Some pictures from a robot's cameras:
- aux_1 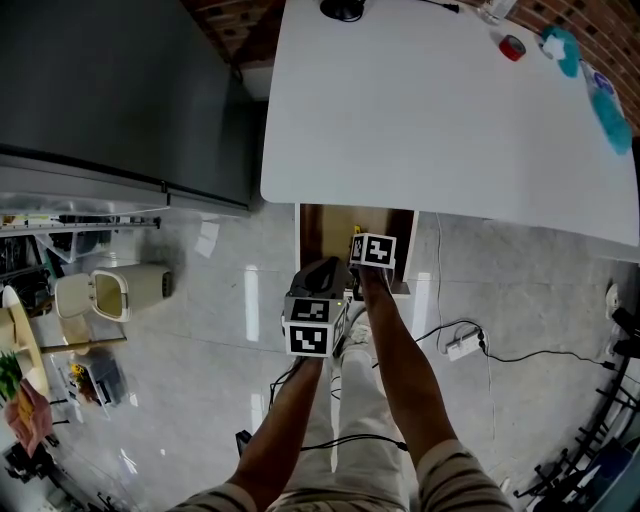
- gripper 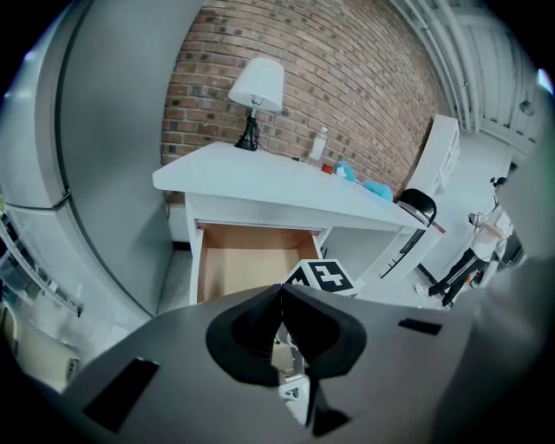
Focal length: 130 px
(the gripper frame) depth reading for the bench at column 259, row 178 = 8 inches
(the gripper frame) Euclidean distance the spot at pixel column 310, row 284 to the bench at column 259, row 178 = 7 inches
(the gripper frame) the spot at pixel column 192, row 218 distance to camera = 8 inches
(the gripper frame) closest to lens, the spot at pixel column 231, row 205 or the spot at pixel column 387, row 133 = The spot at pixel column 231, row 205
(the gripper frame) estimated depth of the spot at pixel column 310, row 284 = 6 inches
